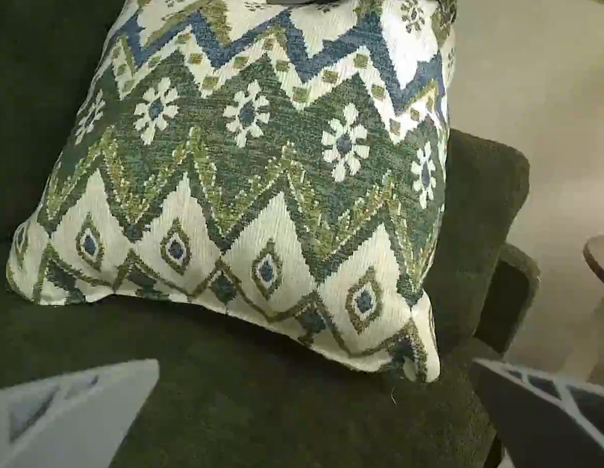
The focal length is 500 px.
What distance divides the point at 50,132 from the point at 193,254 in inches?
11.80

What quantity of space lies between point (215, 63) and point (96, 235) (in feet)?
0.611

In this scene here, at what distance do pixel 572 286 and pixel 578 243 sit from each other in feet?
0.438

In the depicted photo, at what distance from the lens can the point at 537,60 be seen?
1367 millimetres

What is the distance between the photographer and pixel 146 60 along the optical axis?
451 millimetres

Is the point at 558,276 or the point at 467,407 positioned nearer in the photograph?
the point at 467,407

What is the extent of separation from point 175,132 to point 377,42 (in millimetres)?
191

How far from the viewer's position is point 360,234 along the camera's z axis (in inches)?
15.48

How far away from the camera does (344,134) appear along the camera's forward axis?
0.401m

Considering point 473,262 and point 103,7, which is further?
point 103,7

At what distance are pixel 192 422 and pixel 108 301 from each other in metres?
0.179

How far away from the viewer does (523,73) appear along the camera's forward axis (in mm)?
1396

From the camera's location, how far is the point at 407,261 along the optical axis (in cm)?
40.0

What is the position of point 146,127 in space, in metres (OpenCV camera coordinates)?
(-0.138, -0.094, 0.430)

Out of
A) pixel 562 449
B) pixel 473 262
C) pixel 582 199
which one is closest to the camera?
pixel 562 449

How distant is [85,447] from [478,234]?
537 mm

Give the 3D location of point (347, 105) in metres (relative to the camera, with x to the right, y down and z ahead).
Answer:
(0.038, -0.106, 0.404)

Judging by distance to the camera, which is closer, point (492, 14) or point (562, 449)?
point (562, 449)

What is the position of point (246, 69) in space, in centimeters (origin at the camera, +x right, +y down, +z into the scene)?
(-4.8, -14.2, 42.1)

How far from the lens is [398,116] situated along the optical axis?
1.337 ft

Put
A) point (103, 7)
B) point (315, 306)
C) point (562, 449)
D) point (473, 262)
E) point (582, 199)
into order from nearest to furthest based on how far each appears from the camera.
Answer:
point (562, 449) → point (315, 306) → point (473, 262) → point (103, 7) → point (582, 199)

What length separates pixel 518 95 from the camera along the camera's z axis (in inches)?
55.74

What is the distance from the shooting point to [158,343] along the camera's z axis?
0.462 meters
